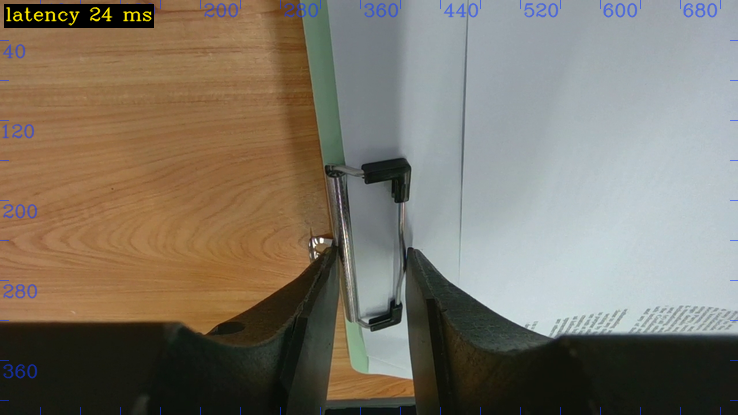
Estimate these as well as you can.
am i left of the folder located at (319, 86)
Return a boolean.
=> False
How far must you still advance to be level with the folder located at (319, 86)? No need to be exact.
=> 2 cm
